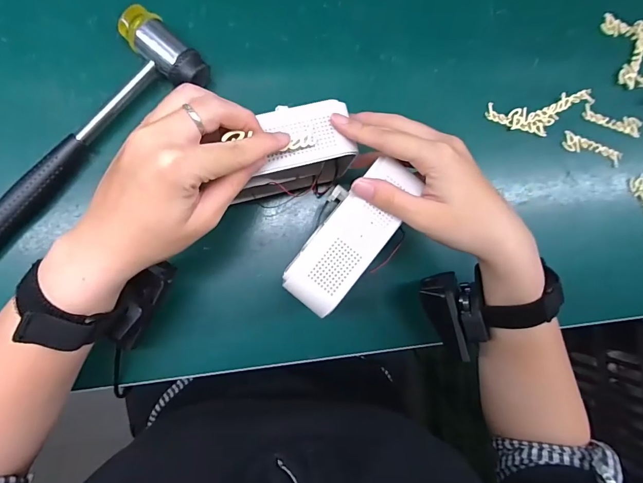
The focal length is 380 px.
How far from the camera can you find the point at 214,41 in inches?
14.25

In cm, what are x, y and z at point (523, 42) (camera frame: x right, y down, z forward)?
(20.8, -20.4, 39.2)

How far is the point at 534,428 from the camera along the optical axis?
0.310m

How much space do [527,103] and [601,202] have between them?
0.128 metres

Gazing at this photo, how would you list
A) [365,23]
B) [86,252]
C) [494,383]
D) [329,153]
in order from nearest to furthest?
[86,252]
[329,153]
[494,383]
[365,23]

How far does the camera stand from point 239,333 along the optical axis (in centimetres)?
35.8

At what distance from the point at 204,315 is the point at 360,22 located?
1.050ft

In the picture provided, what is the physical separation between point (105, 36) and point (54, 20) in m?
0.051

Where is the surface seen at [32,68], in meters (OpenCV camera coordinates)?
(-0.260, -0.156, 0.343)

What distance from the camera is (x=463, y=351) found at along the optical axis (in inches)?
11.97

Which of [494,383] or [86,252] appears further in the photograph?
[494,383]

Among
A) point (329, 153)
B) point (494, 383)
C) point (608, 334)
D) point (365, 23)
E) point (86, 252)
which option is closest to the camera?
point (86, 252)

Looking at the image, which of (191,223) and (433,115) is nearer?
(191,223)

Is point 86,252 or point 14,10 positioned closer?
point 86,252

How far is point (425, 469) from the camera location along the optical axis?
0.752ft

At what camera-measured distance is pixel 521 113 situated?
0.384m

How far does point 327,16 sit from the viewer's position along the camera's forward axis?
0.372m

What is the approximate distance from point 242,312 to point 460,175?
0.227 m

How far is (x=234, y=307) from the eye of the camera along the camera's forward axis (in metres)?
0.360

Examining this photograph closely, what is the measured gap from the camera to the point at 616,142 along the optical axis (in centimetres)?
40.2

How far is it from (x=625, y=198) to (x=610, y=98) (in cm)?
10.5

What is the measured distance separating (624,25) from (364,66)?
28.2cm

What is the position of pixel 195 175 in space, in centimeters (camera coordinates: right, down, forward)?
(-6.9, -3.6, 20.9)
